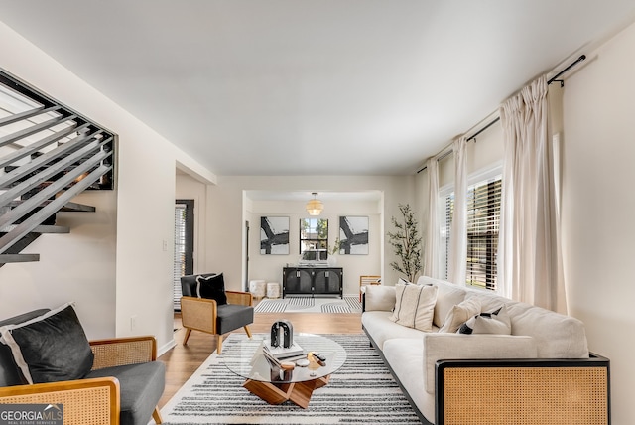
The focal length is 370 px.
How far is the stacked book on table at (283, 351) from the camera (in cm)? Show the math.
Opposite edges: (261, 349), (304, 351)
Real span ≈ 33.5 cm
Span in the image = √((304 - 261)² + (351 - 349)²) = 43 px
Depth = focal length × real span / span in the image = 370 × 33.5 / 43 = 288.3 cm
